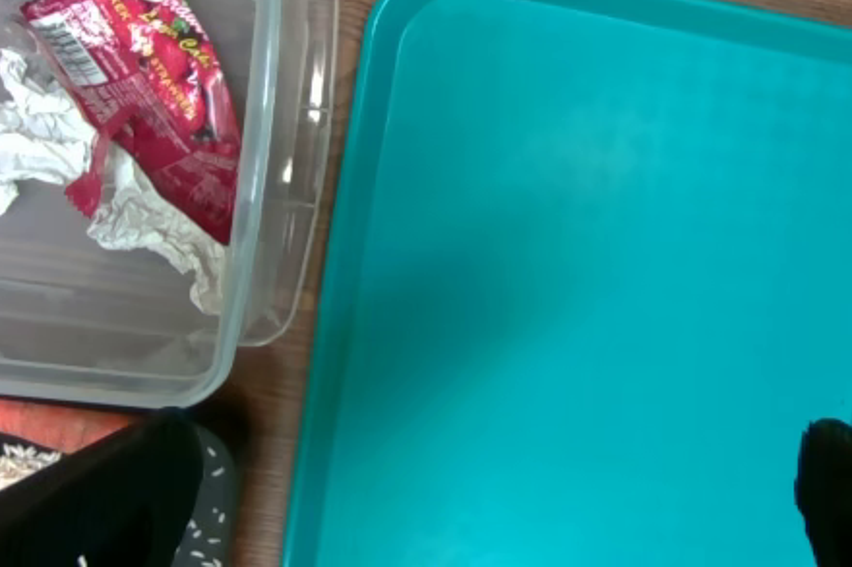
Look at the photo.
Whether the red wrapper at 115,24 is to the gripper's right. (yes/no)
no
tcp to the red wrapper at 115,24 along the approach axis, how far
approximately 210 millimeters
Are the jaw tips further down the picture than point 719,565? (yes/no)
no
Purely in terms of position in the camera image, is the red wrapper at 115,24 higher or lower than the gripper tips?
higher
